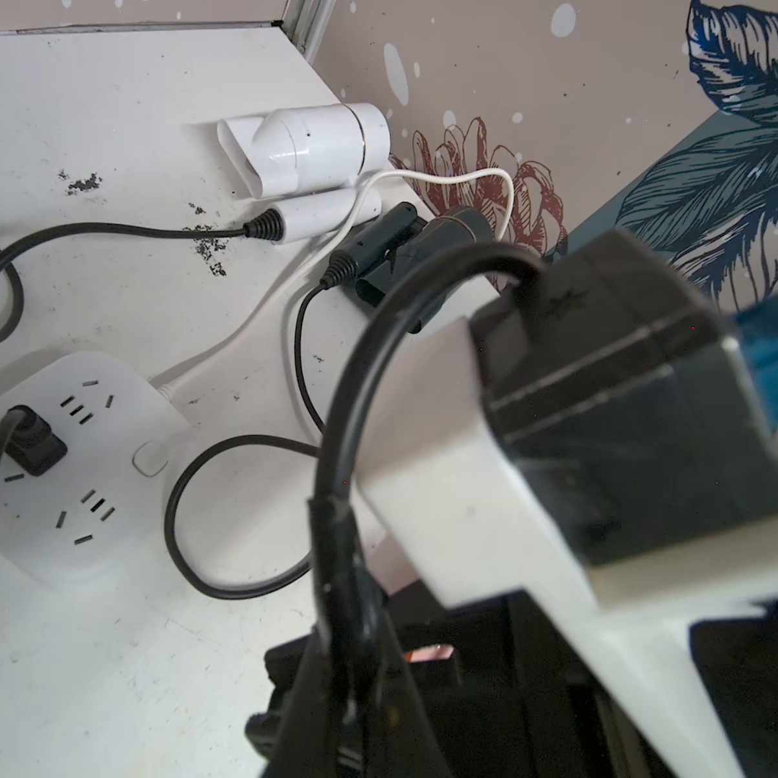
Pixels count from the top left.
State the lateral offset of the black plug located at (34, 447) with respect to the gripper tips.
14.2cm to the left
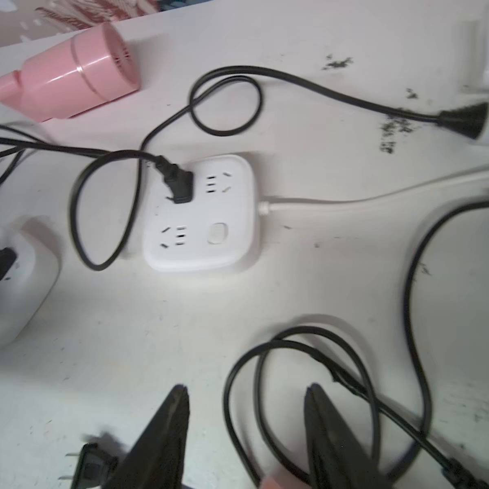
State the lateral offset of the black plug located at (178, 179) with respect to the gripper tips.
5.5cm to the left
